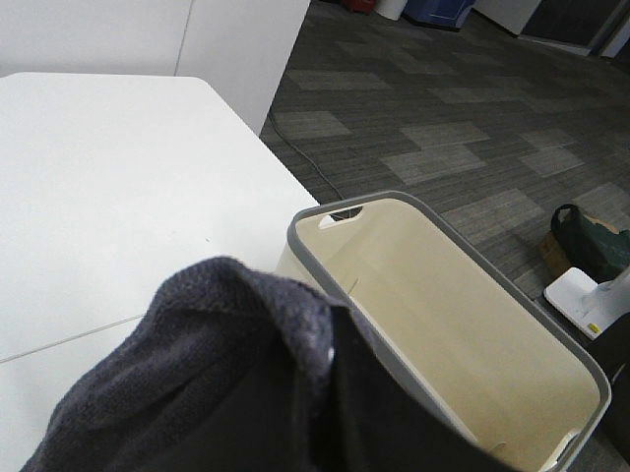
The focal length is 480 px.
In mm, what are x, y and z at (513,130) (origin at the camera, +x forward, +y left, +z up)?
(4321, -1769, 744)

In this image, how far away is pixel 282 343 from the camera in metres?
0.096

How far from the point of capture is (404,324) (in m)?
0.733

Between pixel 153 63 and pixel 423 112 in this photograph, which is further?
pixel 423 112

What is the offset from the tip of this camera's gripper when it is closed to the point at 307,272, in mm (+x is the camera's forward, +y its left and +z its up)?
(407, 6, -32)

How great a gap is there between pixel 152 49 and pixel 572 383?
3.420 ft

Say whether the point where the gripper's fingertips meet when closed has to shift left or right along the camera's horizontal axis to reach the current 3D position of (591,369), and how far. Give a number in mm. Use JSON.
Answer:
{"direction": "right", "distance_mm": 316}

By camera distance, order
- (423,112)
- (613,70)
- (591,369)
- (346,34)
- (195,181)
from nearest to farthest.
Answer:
(591,369) → (195,181) → (423,112) → (346,34) → (613,70)

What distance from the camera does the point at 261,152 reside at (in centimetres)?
105.6

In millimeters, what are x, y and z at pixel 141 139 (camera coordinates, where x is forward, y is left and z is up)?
(927, 326, 143)

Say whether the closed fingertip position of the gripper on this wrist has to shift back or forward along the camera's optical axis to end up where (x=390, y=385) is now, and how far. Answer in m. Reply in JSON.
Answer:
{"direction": "back", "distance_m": 0.038}

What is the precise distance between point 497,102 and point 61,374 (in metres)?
4.905

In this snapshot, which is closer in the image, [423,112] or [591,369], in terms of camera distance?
[591,369]

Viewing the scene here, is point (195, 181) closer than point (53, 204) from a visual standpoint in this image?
No

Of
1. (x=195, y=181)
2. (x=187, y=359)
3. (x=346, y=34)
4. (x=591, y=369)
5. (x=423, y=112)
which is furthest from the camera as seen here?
(x=346, y=34)

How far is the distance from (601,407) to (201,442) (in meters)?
0.582

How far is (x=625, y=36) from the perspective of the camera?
24.815 ft

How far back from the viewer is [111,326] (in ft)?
1.993

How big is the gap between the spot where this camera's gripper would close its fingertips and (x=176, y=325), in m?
0.035

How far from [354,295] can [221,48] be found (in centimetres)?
79.9

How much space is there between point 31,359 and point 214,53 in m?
0.919

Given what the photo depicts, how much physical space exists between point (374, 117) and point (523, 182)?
118.0cm

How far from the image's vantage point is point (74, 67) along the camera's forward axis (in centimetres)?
102.1

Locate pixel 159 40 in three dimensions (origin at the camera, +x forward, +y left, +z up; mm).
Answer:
(1120, 350, 398)

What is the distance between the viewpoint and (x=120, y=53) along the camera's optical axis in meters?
1.075

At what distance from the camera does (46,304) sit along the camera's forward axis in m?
0.596

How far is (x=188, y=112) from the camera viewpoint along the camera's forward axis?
41.87 inches
